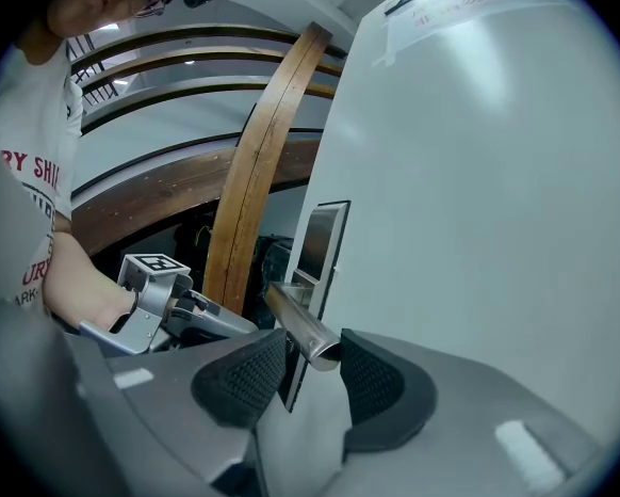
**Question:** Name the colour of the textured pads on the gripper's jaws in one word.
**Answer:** Black

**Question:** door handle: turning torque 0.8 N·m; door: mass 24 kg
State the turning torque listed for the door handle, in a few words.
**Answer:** 0.8 N·m

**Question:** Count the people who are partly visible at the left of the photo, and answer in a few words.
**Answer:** One person

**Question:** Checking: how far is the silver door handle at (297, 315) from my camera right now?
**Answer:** 0.128 meters

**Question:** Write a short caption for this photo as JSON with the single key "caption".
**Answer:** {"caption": "A gripper closing around a metal door handle, with curved wooden beams behind"}

